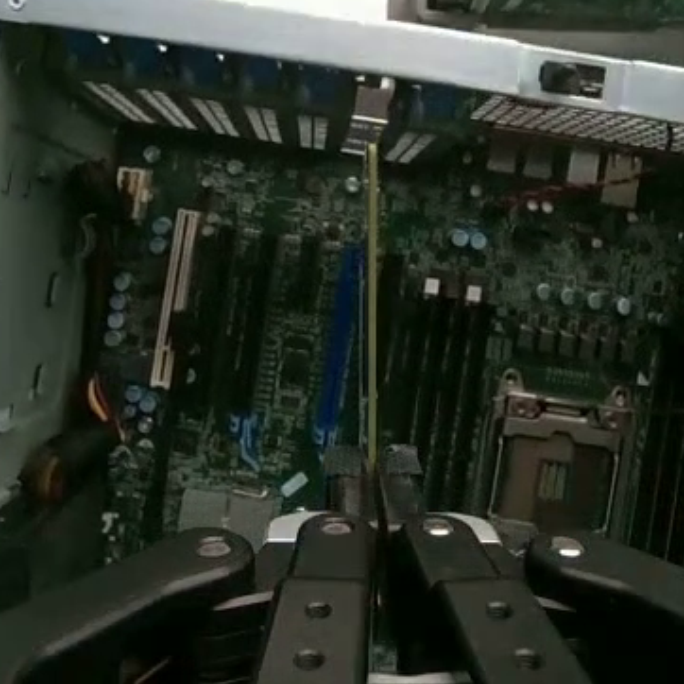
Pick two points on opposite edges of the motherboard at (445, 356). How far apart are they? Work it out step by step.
Physical span ≈ 27.4 cm
Endpoints: (105, 344), (658, 364)
Span in the image = √((658 - 105)² + (364 - 344)²) = 553 px
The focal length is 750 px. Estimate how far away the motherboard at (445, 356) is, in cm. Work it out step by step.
Distance = focal length · physical span / span in the image = 750 · 27.4 / 553 = 37.2 cm
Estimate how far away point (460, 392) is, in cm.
36.8
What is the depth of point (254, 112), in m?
0.287
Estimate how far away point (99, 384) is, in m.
0.339
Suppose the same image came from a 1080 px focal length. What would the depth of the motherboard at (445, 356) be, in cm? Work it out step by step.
Distance = focal length · physical span / span in the image = 1080 · 27.4 / 553 = 53.5 cm
